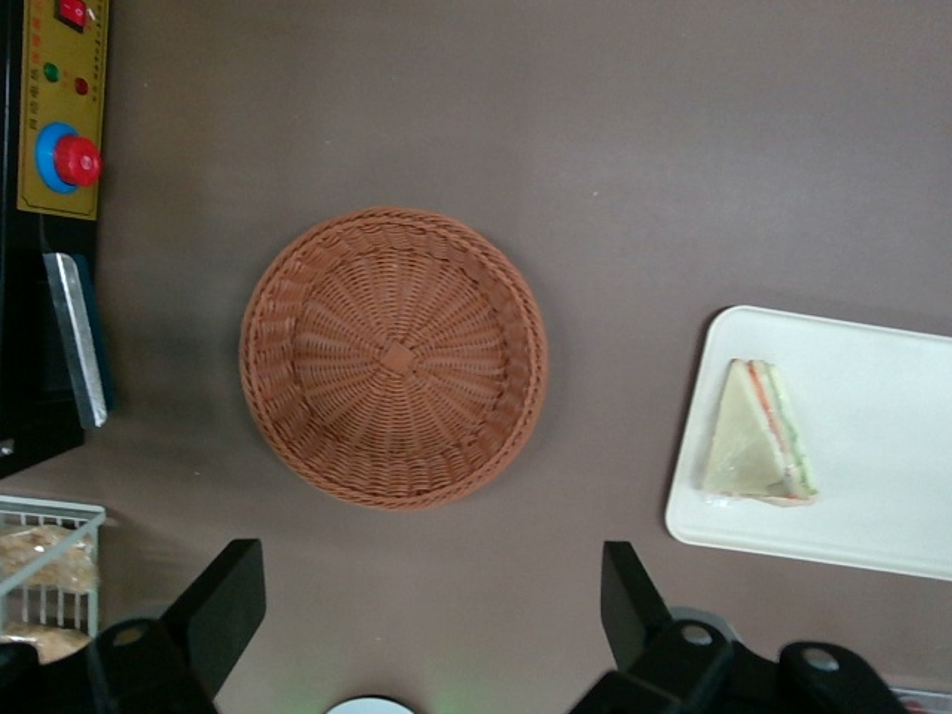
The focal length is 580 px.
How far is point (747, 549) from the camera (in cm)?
64.1
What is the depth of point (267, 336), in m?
0.560
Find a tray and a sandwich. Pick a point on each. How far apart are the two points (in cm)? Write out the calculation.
Tray: at (878, 519), depth ≈ 63.3 cm
Sandwich: at (760, 436), depth ≈ 55.2 cm
Difference across the image ≈ 19.9 cm
Depth difference = 63.3 − 55.2 = 8.1 cm
Total distance = √(difference across the image² + depth difference²) = √(19.9² + 8.1²) = 21.5 cm
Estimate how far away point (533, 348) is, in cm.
54.4
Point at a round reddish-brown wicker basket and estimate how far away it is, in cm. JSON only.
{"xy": [394, 359], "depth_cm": 58.8}
